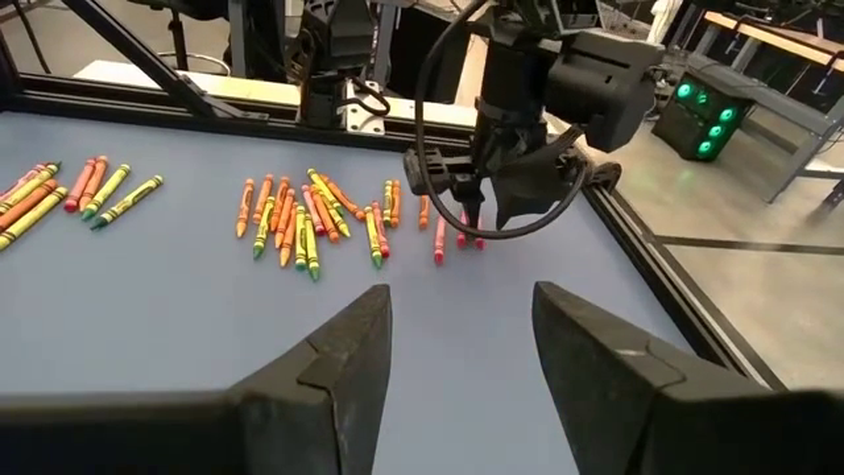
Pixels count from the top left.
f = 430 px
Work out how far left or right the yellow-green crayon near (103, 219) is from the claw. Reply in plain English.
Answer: The sideways correction needed to align the end effector with the yellow-green crayon near (103, 219) is 29.5 centimeters to the left.
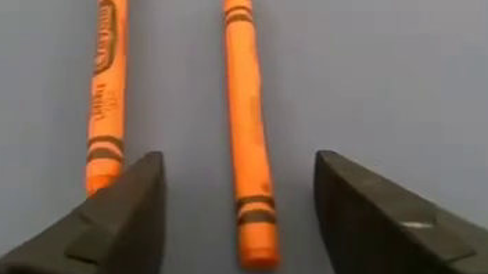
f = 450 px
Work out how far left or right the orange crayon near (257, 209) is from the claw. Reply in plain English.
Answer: The sideways correction needed to align the end effector with the orange crayon near (257, 209) is 0.4 centimeters to the right.
